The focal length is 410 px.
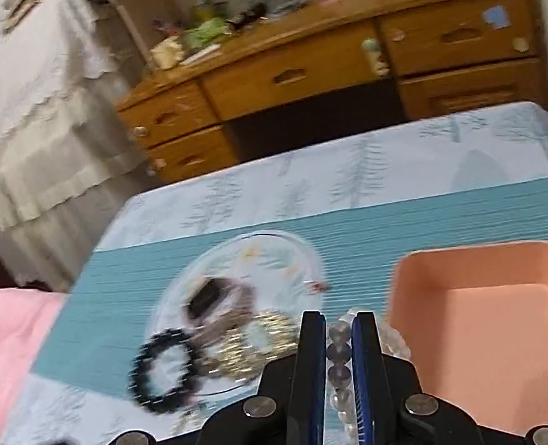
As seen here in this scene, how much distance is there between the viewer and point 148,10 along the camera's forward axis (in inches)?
52.68

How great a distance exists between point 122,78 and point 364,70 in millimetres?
893

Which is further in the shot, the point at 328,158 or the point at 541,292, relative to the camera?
the point at 328,158

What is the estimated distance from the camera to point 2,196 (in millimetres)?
1674

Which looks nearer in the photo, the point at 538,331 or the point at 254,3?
the point at 538,331

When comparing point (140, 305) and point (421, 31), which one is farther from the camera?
point (421, 31)

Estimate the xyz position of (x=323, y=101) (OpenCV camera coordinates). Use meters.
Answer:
(0.120, -0.309, 1.009)

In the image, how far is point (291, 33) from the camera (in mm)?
909

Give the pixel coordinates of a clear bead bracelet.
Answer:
[338,361]

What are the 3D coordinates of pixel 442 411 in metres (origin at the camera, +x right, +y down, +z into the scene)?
(0.033, 0.039, 0.072)

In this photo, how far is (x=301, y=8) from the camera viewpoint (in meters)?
1.105

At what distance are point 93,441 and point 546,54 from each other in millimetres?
1033

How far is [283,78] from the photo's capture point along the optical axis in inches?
39.17

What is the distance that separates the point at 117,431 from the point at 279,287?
22.4 cm

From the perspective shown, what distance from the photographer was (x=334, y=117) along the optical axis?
103.1 centimetres

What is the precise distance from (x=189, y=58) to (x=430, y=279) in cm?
114.0

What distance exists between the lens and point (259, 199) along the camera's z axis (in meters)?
0.536

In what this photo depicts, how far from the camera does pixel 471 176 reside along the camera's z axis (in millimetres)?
387
